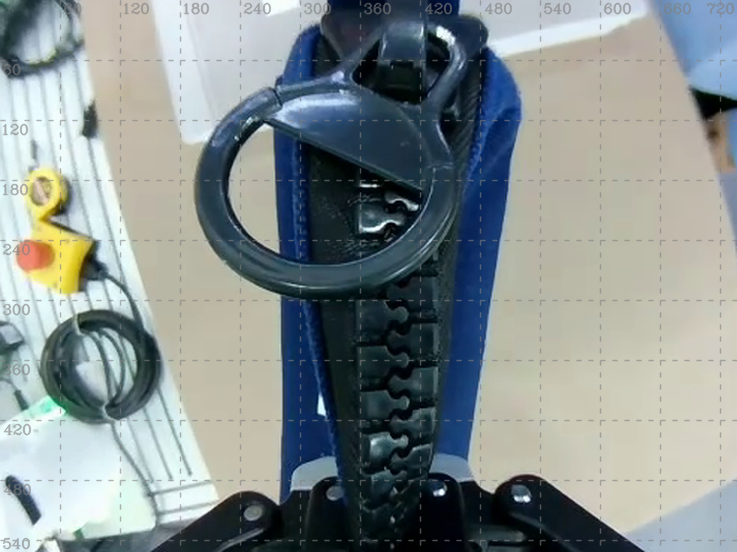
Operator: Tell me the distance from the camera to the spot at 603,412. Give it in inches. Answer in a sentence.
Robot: That's 19.7 inches.
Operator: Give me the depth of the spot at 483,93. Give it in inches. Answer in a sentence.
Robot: The spot at 483,93 sits about 3.8 inches away.
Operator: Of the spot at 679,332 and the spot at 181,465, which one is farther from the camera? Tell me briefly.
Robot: The spot at 181,465, I'd say.
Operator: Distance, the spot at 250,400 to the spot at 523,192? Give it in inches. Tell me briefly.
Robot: Around 12.9 inches.
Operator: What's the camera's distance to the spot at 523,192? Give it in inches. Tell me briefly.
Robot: About 19.4 inches from the camera.
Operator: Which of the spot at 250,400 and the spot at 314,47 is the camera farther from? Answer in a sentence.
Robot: The spot at 250,400 sits farther back.
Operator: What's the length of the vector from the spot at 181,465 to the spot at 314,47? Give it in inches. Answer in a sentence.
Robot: It's about 26.3 inches.
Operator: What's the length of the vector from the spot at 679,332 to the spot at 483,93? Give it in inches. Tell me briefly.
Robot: Roughly 19.8 inches in a straight line.
